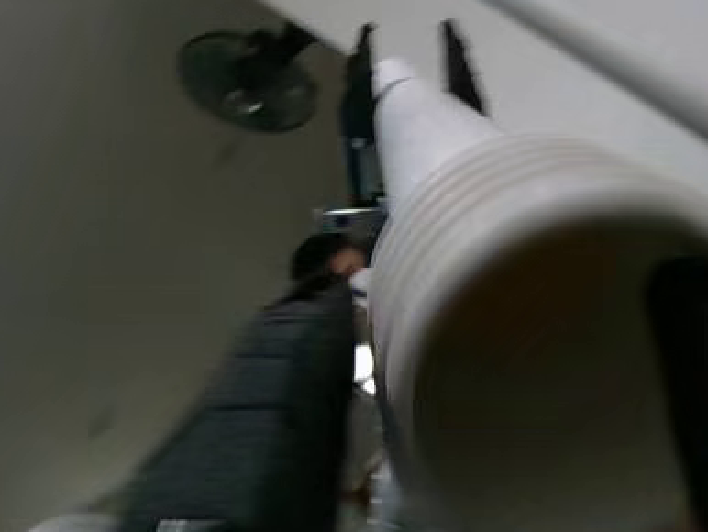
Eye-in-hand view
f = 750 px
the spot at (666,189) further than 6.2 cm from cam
Yes
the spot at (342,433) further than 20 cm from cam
No
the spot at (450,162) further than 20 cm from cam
No
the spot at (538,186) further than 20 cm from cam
No
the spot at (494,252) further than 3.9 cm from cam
Yes
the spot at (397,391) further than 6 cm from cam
Yes
